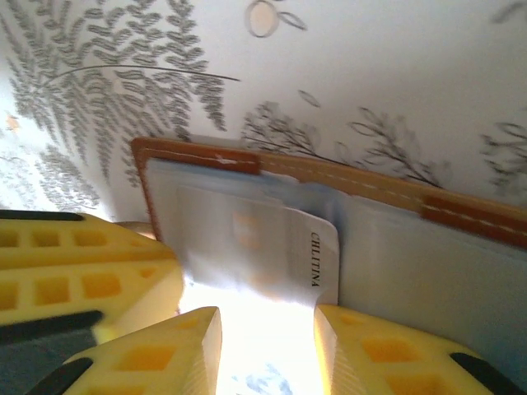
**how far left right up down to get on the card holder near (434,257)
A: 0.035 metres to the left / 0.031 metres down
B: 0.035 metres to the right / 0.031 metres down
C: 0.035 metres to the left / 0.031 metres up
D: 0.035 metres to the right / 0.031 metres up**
D

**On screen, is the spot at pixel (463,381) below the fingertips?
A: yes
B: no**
A

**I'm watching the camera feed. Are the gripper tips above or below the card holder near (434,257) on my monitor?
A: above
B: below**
B

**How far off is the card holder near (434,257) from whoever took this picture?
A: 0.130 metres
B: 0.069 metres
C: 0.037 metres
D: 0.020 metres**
B

